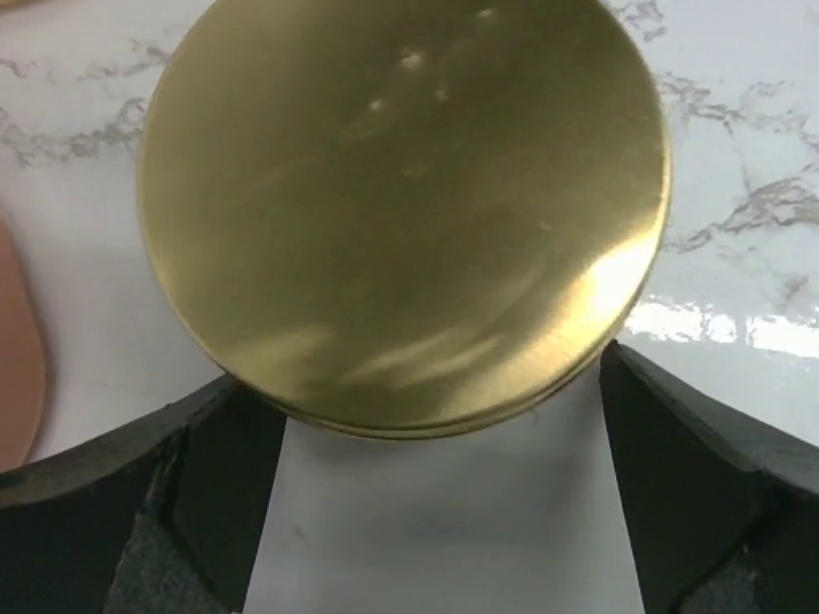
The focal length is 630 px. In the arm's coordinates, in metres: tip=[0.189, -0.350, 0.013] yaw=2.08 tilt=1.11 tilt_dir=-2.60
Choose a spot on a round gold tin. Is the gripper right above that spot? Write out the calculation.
Round gold tin: pixel (403, 171)
Where the gripper would land: (444, 363)
Gap right in the image ≈ -0.001 m
Gap up in the image ≈ 0.022 m
Image right, in the arm's axes = (cos(yaw), sin(yaw)) = (cos(2.08), sin(2.08)) = (-0.487, 0.873)
Image up, in the arm's axes = (-sin(yaw), cos(yaw)) = (-0.873, -0.487)
Move = gap right × image right + gap up × image up = -0.001 × (-0.487, 0.873) + 0.022 × (-0.873, -0.487) = (-0.019, -0.012) m
Target = tip + move = (0.189, -0.350) + (-0.019, -0.012) = (0.170, -0.362) m
Length of the move = √((-0.019)² + (-0.012)²) = 0.022 m
Lined up (within 0.02 m)? 0.022 ≥ 0.02, so no
